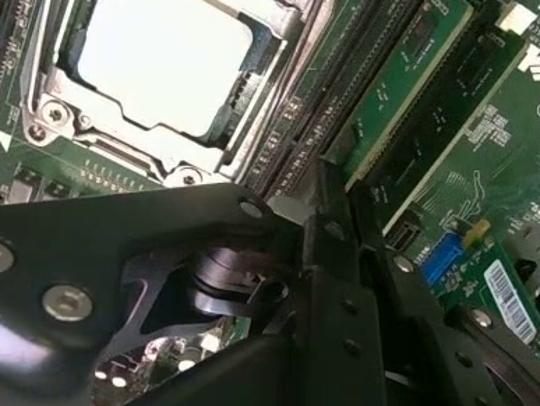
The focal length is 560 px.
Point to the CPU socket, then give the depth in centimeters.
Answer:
(176, 41), 16.1 centimeters

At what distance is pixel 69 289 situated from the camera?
77 millimetres

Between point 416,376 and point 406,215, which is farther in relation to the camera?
point 406,215

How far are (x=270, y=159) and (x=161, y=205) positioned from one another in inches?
3.21

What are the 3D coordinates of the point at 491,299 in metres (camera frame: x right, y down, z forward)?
(0.065, 0.028, 0.157)

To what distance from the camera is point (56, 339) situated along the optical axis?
6.9cm

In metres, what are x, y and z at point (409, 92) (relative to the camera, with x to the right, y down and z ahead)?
(0.037, -0.029, 0.147)

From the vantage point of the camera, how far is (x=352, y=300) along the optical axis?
0.321ft

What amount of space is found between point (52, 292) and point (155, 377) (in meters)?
0.170

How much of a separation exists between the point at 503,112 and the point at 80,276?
0.463ft

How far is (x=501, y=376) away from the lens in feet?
0.355

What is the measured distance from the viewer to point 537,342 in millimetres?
132

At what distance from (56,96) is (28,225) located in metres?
0.100

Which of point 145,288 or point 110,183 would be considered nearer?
point 145,288

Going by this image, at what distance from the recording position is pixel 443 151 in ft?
0.473

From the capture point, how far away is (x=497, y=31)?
5.66 inches

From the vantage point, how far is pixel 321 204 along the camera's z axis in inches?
5.50

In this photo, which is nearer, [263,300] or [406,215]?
[263,300]
